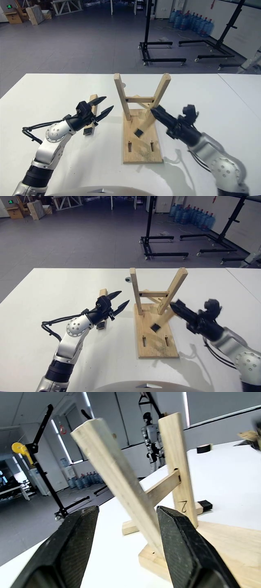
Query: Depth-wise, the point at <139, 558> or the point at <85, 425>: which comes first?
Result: Of the point at <139, 558> and the point at <85, 425>, the shallower in depth is the point at <85, 425>.
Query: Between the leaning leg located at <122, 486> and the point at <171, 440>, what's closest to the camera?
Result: Of the leaning leg located at <122, 486> and the point at <171, 440>, the lower depth value goes to the leaning leg located at <122, 486>.
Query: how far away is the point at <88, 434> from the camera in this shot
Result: The depth at the point at <88, 434> is 109 mm.
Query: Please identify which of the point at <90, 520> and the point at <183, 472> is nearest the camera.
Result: Between the point at <90, 520> and the point at <183, 472>, the one that comes first in depth is the point at <90, 520>.
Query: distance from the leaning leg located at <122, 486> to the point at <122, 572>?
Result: As the crow flies, the leaning leg located at <122, 486> to the point at <122, 572> is 182 mm.
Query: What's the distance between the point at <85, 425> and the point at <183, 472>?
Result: Measured point to point, the point at <85, 425> and the point at <183, 472> are 179 mm apart.
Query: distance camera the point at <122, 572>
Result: The depth of the point at <122, 572> is 232 mm.
